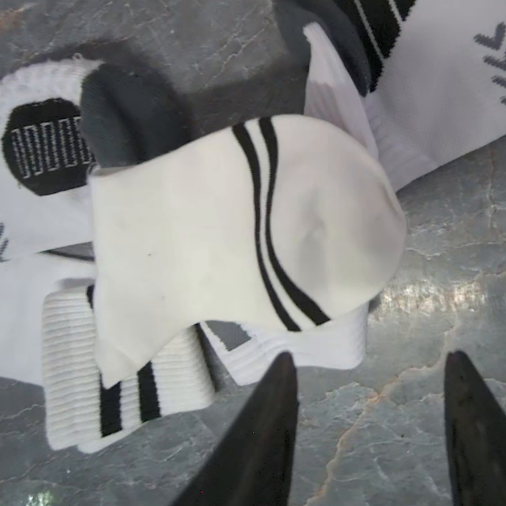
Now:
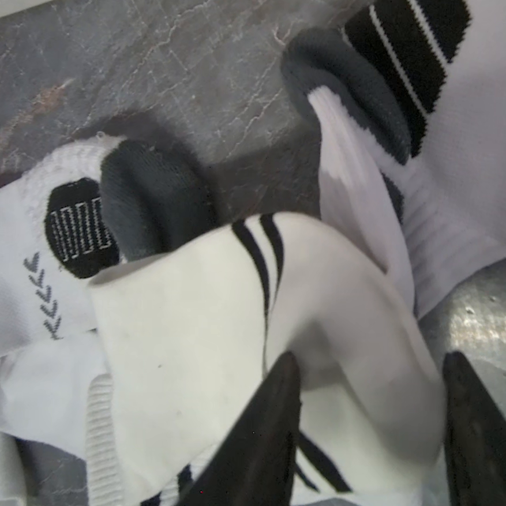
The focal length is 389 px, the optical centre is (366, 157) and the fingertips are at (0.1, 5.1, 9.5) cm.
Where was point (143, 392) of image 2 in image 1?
[131, 278]
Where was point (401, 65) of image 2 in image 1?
[366, 19]
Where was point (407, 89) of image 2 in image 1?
[370, 38]
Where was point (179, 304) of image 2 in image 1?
[175, 197]
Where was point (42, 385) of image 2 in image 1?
out of view
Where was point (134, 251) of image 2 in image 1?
[114, 162]
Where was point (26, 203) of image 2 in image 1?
out of view
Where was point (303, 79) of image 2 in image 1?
[299, 16]
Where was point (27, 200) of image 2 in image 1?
out of view
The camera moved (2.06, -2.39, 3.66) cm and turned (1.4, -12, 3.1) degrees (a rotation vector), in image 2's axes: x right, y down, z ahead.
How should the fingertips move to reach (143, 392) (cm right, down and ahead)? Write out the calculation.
In image 1: (131, 278)
Lens distortion: small
With the camera's turn undone = (131, 278) rotated by (-1.4, 12, -3.1) degrees = (236, 286)
Parallax in y = 286 - 392 = -106 px
Pixels from centre = 286 - 157 = 129 px
Depth = (focal length * move down - pixels from centre * move ahead) / parallax = (389 * (-2.39) - 129 * 3.66) / (-106) = (-929.71 - 472.14) / (-106) = -1401.85 / (-106) = 13.2 cm
Right of the camera ~ -7.6 cm
Down from the camera ~ 7.5 cm
Offset = (right, down, depth) - fingertips = (-7.6, 7.5, 13.2) - (0.1, 5.1, 9.5) = (-7.7, 2.4, 3.7) cm
Would closing now pinch that exact spot? no
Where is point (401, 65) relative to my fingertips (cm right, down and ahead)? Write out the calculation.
In image 1: (366, 19)
Lens distortion: small
With the camera's turn undone = (366, 19) rotated by (-1.4, 12, -3.1) degrees = (441, 25)
Parallax in x = 441 - 401 = 40 px
Pixels from centre = 441 - 366 = 75 px
Depth = (focal length * move right - pixels from centre * move ahead) / parallax = (389 * 2.06 - 75 * 3.66) / 40 = (801.34 - 274.5) / 40 = 526.84 / 40 = 13.2 cm
Right of the camera ~ 1.2 cm
Down from the camera ~ -2.9 cm
Offset = (right, down, depth) - fingertips = (1.2, -2.9, 13.2) - (0.1, 5.1, 9.5) = (1.1, -8.0, 3.7) cm
Would closing now pinch that exact spot? no
